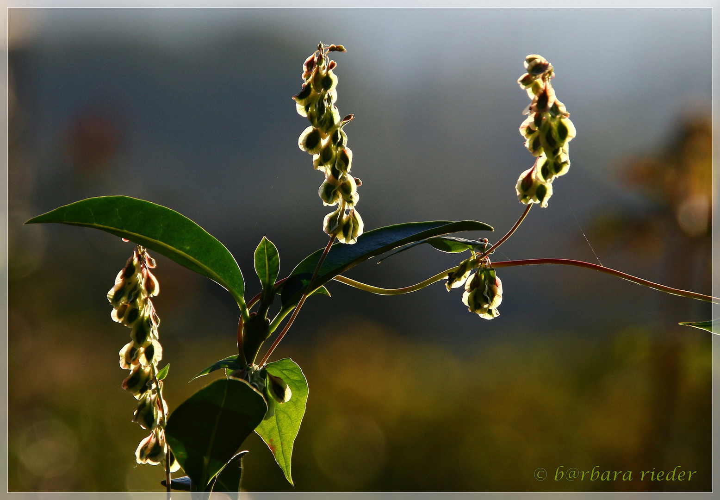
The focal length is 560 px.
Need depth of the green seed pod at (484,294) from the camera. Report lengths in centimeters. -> Somewhere near 14cm.
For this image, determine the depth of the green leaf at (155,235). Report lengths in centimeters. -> 14cm, roughly.
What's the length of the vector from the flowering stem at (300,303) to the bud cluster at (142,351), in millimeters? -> That's roughly 40mm.
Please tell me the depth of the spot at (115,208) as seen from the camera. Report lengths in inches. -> It's roughly 5in from the lens.
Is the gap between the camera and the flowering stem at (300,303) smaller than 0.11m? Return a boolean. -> false
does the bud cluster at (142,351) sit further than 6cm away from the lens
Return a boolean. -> true
